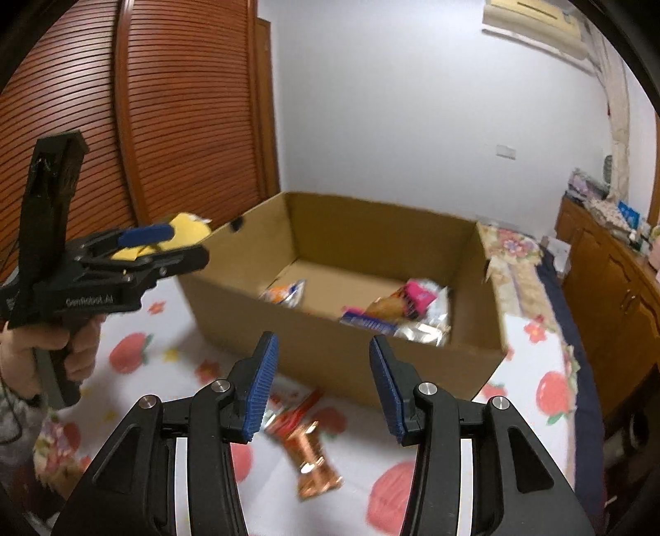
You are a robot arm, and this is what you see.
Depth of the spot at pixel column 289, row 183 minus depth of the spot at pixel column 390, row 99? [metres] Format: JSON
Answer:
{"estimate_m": 0.782}
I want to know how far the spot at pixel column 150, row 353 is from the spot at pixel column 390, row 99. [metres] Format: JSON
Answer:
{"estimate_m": 2.053}
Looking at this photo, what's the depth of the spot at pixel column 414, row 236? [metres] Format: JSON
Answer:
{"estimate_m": 0.347}
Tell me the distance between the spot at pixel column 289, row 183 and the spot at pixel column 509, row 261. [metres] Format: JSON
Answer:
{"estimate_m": 2.002}
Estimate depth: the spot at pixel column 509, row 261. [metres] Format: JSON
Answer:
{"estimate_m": 0.916}
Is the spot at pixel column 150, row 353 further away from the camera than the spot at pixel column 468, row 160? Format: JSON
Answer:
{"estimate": false}
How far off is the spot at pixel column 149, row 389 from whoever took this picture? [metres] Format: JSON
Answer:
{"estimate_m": 0.230}
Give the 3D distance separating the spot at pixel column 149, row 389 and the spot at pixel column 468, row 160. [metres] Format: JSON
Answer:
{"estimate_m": 2.121}
